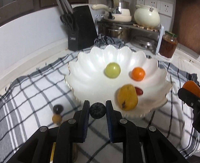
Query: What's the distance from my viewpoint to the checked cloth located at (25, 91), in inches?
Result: About 10 in from the camera.
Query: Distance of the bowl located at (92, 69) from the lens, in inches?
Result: Roughly 13 in.
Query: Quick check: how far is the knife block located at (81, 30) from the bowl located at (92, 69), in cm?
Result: approx 22 cm
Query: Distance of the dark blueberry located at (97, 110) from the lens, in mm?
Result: It's about 119 mm away.
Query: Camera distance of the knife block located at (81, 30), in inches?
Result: Maybe 16 in.
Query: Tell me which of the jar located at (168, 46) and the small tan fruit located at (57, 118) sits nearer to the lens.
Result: Pretty sure it's the small tan fruit.
